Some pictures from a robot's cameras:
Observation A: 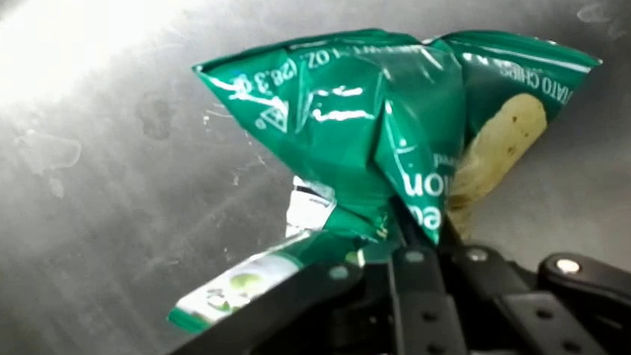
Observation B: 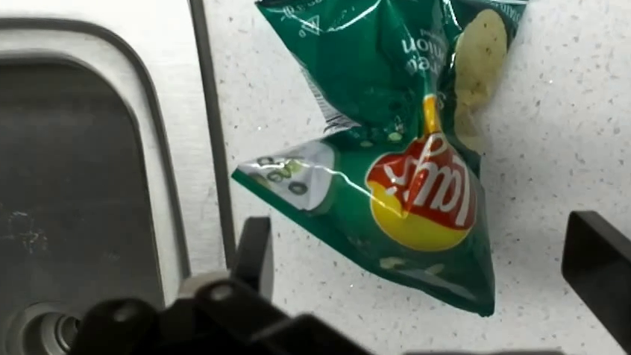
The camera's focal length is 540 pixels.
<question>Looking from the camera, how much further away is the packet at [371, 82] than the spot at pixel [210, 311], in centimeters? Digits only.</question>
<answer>11.3</answer>
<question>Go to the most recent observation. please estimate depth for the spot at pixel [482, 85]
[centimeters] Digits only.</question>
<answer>24.1</answer>
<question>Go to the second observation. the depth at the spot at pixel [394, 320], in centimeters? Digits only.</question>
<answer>32.1</answer>
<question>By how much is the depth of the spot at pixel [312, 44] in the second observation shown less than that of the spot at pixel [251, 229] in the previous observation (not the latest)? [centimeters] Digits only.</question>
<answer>6.1</answer>
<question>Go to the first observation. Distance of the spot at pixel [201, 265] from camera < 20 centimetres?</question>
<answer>no</answer>
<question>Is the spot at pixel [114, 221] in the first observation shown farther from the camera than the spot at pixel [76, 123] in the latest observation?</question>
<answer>no</answer>
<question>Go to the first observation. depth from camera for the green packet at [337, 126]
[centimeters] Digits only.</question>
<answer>14.1</answer>
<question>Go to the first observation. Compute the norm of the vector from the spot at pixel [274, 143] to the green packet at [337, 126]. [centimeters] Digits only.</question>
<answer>2.0</answer>
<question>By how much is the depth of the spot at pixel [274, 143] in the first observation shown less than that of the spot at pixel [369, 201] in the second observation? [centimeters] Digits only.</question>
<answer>4.4</answer>
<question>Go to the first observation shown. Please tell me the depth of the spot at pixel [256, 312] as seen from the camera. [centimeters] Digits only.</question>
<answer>10.6</answer>
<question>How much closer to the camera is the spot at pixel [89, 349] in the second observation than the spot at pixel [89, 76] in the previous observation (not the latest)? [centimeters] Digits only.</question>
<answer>16.6</answer>
